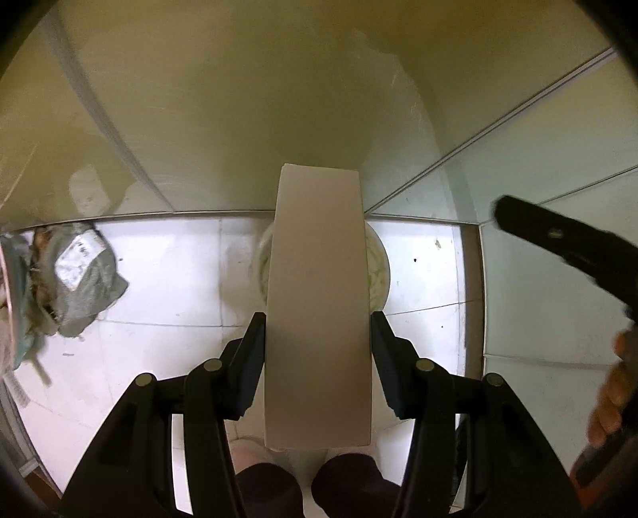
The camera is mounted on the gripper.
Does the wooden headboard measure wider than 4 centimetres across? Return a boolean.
I can't see the wooden headboard here.

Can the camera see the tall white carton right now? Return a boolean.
True

